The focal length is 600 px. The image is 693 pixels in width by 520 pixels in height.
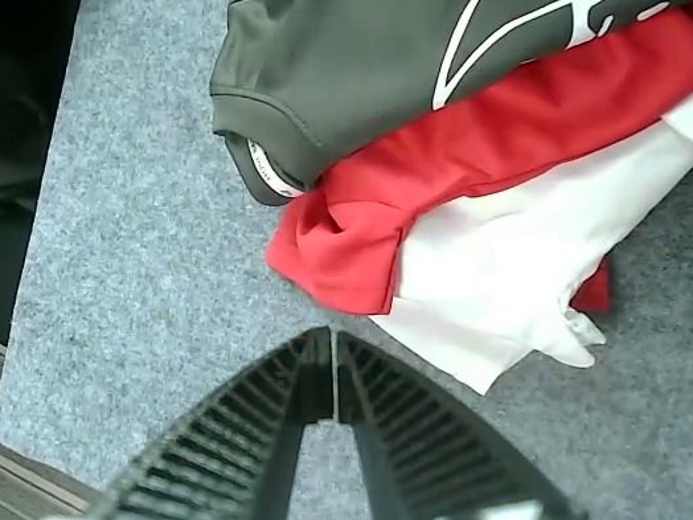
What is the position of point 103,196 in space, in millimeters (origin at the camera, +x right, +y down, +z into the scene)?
(-150, -39, 375)

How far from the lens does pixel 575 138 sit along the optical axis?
8.73 inches

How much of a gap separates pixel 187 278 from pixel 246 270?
4.0cm

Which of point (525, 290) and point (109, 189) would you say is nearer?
point (525, 290)

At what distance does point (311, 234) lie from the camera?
0.276 m

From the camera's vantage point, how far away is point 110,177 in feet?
1.222

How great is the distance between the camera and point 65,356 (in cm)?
38.6

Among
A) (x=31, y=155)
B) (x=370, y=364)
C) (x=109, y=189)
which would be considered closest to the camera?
(x=370, y=364)

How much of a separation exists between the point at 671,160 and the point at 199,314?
0.255m

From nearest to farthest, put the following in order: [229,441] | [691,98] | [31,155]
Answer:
[229,441] < [691,98] < [31,155]

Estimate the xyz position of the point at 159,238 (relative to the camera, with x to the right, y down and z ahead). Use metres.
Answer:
(-0.112, -0.013, 0.360)

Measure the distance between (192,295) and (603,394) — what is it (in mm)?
226

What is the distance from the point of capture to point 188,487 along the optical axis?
0.086m

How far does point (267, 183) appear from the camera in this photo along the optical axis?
27.3 centimetres

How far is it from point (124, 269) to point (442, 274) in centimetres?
21.4

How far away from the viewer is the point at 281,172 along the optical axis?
26.2 centimetres

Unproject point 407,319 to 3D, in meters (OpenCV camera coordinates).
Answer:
(0.029, 0.028, 0.277)

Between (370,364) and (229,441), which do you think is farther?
(370,364)

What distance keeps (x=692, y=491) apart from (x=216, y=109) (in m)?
0.273

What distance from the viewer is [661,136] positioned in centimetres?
21.5

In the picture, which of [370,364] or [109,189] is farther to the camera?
[109,189]

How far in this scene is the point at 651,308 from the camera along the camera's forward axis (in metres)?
0.261

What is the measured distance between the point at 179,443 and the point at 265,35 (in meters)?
0.220
